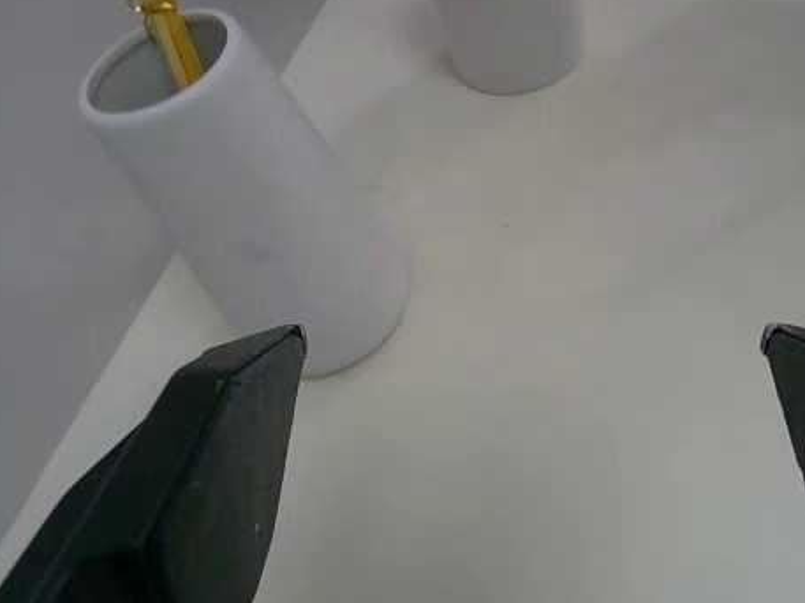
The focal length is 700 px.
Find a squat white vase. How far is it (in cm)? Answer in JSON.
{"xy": [238, 173], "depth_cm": 23.0}
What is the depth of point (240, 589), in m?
0.075
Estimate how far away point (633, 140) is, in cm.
33.7
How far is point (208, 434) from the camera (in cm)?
6.9
